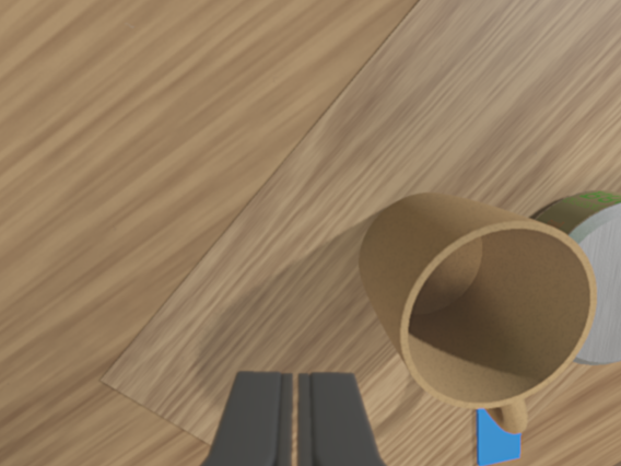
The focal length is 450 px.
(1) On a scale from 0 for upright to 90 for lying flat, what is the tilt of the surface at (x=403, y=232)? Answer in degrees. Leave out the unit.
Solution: 2
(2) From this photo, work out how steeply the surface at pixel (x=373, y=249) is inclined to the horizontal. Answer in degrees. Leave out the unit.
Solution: 86
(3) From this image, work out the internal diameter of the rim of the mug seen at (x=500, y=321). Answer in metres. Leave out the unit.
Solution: 0.069
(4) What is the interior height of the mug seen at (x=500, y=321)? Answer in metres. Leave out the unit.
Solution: 0.073
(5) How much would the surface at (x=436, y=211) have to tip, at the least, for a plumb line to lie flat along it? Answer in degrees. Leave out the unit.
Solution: 2
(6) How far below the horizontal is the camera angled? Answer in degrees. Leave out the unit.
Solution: 73
